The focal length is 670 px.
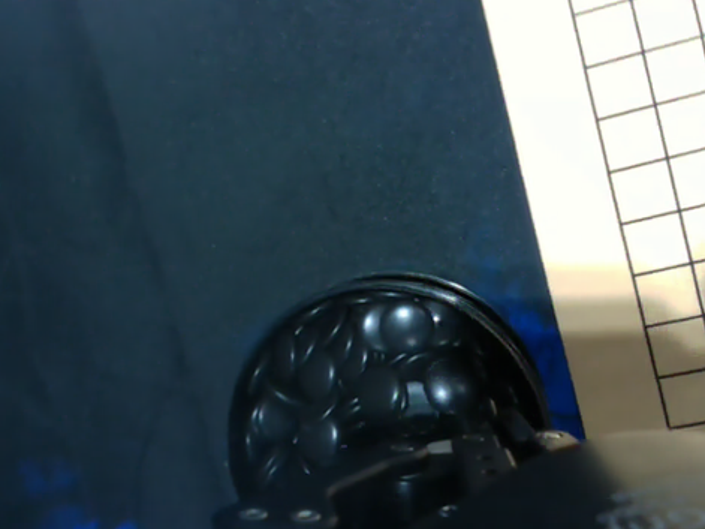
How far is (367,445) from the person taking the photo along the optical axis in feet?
0.90

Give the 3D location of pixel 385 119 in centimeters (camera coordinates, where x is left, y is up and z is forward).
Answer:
(-1.5, 6.5, 30.4)

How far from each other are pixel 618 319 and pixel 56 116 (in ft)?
0.92

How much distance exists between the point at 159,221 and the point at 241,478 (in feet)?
0.42

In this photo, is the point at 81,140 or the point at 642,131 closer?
the point at 642,131

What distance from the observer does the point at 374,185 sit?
0.31m

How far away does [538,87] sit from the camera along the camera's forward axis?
289 millimetres

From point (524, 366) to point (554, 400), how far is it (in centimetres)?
6.1

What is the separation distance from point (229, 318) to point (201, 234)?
4.2 cm

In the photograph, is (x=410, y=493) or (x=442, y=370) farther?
(x=442, y=370)

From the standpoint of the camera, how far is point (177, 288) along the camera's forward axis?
0.33 metres

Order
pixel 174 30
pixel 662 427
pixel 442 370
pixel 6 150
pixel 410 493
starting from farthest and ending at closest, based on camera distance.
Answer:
pixel 6 150, pixel 174 30, pixel 662 427, pixel 442 370, pixel 410 493

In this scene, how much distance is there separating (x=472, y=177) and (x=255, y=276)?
11.1cm

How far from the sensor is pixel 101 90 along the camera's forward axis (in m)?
0.33

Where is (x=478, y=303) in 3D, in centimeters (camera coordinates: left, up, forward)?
(-5.2, -1.6, 27.8)

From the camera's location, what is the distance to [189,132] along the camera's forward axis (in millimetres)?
324

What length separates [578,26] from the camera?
0.933ft

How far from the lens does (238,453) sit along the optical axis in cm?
28.3

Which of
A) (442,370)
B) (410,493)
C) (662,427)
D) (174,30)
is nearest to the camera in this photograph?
(410,493)

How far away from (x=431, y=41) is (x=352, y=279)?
0.366 feet

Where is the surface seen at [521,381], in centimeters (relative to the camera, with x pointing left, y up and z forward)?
(-6.3, -4.4, 25.1)

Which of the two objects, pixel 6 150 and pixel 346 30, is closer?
pixel 346 30

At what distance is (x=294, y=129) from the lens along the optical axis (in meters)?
0.31
